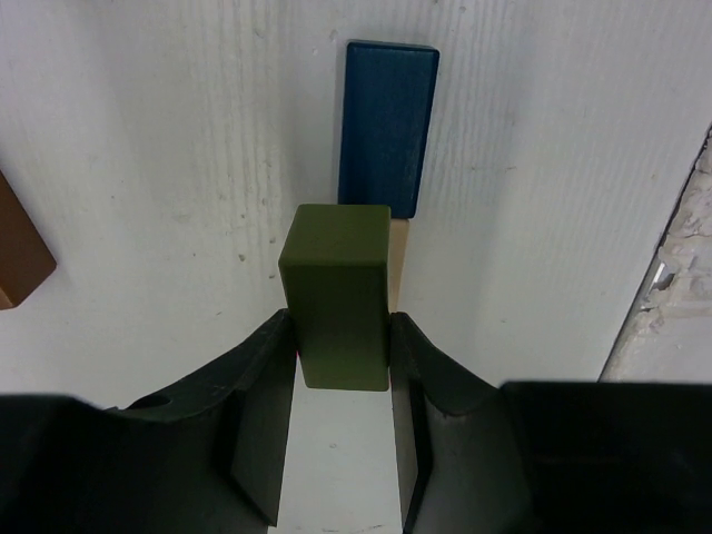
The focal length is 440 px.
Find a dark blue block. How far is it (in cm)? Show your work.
Position in the image: (389, 88)
Endpoints: (343, 126), (426, 133)
Apparent span = √((426 − 343)² + (133 − 126)²) = 83 px
Real span ≈ 2.9 cm
Distance = focal length × real span / apparent span = 440 × 2.9 / 83 = 15.4 cm
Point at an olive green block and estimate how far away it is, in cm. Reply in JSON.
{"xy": [335, 253], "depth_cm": 12.0}
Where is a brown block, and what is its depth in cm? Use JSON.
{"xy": [28, 261], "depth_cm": 16.6}
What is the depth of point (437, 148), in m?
0.166
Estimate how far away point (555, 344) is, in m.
0.220
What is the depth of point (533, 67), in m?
0.153
